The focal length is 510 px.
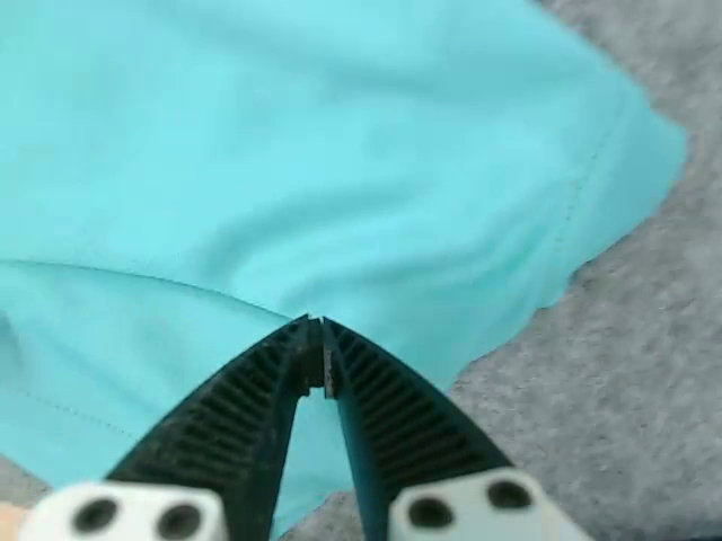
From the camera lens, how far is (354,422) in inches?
3.86

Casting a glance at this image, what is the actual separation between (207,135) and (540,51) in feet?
0.328

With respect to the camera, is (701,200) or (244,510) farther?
(701,200)

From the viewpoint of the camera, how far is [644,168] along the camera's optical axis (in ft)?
0.535

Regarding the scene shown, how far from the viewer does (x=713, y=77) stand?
16.1 centimetres

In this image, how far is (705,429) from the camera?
0.197 m

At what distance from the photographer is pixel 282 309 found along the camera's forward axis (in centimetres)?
15.9

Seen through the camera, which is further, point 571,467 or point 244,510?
point 571,467

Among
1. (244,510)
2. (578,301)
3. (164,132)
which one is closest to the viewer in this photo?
(244,510)

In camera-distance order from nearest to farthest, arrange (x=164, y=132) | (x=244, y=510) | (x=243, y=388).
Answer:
(x=244, y=510) → (x=243, y=388) → (x=164, y=132)

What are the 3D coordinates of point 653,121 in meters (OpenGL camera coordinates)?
(0.093, 0.044, -0.160)

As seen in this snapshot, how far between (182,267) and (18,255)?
4.7 cm

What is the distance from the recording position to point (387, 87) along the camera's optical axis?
5.85 inches

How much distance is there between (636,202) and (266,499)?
144 millimetres

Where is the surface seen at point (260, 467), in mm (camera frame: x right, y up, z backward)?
(-16, -35, -89)

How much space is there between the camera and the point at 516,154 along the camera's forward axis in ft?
0.514

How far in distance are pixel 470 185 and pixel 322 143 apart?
0.047 meters

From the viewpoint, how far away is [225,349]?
16.2cm

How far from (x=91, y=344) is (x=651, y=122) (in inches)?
7.34

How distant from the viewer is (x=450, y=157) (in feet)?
0.512

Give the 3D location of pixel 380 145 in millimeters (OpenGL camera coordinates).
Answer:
(8, 35, -153)

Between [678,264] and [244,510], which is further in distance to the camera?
[678,264]

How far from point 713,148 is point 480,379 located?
10.8 centimetres
